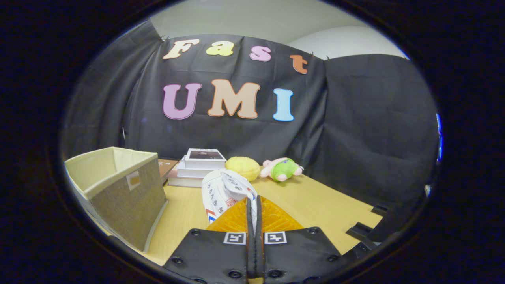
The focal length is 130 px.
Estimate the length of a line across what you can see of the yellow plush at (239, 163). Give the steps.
True size ~ 14.7 cm
Edges: (229, 158), (258, 174)
Apparent size = sqrt((258 - 229)**2 + (174 - 158)**2) = 33 px
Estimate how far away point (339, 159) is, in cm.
81.7
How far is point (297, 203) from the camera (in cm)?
36.3
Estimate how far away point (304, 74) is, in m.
0.895
